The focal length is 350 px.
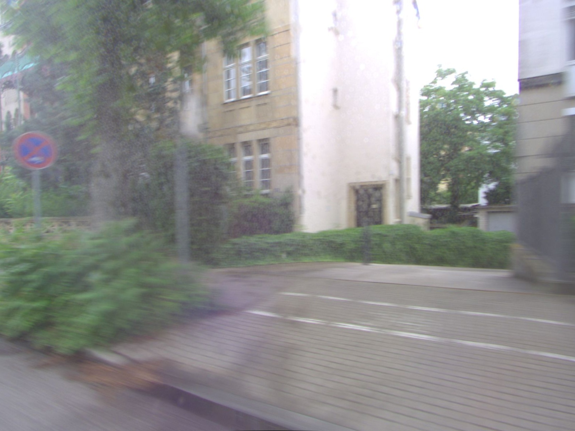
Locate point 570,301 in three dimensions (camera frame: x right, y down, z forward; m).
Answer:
(4.20, 1.23, 5.39)

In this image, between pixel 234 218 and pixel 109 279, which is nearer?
pixel 109 279

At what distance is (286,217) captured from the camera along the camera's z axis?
1414cm

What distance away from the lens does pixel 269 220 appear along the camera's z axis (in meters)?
14.0

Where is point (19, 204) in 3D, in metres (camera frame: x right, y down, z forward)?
(-10.23, -0.41, 13.06)

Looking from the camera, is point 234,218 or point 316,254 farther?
point 234,218

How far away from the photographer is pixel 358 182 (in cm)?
1915

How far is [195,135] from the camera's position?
5.59 metres

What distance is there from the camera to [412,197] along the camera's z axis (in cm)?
2236

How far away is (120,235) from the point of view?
500cm

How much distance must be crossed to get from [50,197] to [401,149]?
17711 mm

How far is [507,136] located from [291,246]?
23183 millimetres

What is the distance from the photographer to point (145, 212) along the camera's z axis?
45.0 ft

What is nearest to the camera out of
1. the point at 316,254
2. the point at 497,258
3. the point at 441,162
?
the point at 316,254

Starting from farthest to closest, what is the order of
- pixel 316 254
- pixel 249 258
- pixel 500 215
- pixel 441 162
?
1. pixel 441 162
2. pixel 500 215
3. pixel 316 254
4. pixel 249 258

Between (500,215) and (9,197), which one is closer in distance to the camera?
(9,197)

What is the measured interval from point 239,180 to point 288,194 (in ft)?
8.24

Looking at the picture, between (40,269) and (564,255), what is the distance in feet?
25.7

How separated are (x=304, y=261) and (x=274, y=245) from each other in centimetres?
104

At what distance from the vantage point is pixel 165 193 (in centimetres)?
847

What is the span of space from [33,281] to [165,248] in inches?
258

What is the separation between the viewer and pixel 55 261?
15.6 ft

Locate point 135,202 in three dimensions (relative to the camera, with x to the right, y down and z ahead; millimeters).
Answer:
(-6130, -505, 13967)
